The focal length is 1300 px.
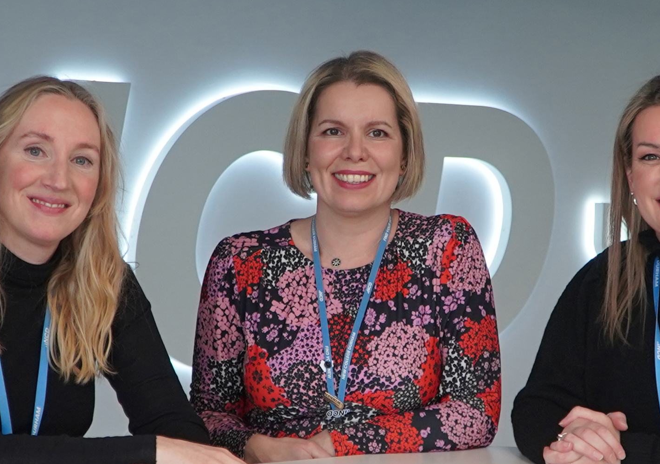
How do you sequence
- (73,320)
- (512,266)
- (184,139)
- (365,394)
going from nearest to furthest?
(73,320), (365,394), (184,139), (512,266)

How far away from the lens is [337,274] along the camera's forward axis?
314cm

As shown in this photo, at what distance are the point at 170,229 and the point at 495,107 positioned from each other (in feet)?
6.49

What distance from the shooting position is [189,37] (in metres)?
5.73

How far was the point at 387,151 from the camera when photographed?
3152mm

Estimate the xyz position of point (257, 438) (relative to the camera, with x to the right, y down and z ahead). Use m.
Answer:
(-0.17, 0.47, 2.98)

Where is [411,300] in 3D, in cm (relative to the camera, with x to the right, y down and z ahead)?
(19, 16, 310)

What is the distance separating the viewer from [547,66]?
276 inches

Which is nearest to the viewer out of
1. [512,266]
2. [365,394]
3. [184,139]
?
[365,394]

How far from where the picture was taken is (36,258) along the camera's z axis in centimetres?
263

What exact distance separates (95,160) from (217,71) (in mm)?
3189

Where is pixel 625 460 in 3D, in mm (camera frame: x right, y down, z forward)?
(575, 445, 2569)

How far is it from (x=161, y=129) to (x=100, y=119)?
2956 mm

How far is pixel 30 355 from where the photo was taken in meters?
2.56

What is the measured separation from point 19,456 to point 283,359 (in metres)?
0.93

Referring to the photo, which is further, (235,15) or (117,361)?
(235,15)

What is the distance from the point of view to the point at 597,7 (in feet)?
23.8

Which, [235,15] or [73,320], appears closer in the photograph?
[73,320]

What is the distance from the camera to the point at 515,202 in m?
6.79

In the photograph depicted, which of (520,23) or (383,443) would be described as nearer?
(383,443)

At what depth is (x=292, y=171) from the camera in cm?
329

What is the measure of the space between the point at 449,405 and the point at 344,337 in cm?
29

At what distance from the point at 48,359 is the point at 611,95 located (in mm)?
5257
